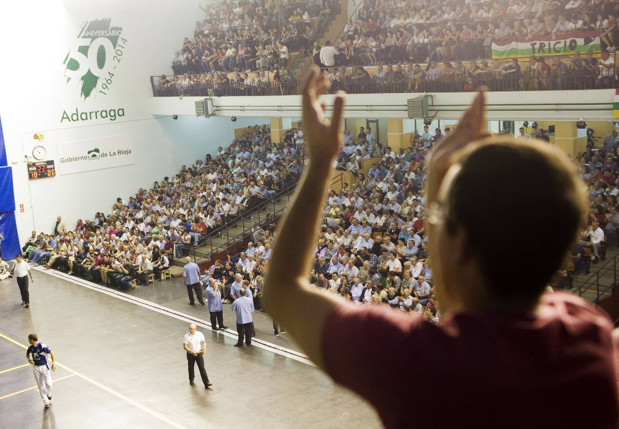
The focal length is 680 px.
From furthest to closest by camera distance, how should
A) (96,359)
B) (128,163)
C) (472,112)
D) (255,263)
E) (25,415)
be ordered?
1. (128,163)
2. (255,263)
3. (96,359)
4. (25,415)
5. (472,112)

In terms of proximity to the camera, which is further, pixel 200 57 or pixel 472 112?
pixel 200 57

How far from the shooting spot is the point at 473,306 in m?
0.90

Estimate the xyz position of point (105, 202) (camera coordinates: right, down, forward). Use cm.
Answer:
(-748, -45, 2492)

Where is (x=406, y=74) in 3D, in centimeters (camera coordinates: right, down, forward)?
(252, -365, 1769)

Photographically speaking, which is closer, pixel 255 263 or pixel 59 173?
pixel 255 263

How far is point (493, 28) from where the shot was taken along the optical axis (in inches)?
667

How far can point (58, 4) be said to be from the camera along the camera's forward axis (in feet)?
76.6

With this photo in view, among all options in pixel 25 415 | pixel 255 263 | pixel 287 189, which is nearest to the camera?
pixel 25 415

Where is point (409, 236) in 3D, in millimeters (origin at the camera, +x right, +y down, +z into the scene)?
(2173, 481, 14750)

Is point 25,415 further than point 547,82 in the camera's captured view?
No

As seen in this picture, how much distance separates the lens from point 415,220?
50.2 ft

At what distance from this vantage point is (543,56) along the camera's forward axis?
49.0ft

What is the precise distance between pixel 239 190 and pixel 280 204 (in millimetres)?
1443

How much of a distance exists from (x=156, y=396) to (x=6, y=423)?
8.06ft

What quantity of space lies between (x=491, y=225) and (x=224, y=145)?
27238mm

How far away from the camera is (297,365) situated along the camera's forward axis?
41.9ft

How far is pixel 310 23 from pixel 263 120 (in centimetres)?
527

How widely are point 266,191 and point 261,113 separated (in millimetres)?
2518

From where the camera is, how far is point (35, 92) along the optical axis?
75.2 feet

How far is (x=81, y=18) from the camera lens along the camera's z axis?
944 inches

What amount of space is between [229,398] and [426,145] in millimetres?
10497

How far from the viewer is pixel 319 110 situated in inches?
41.7
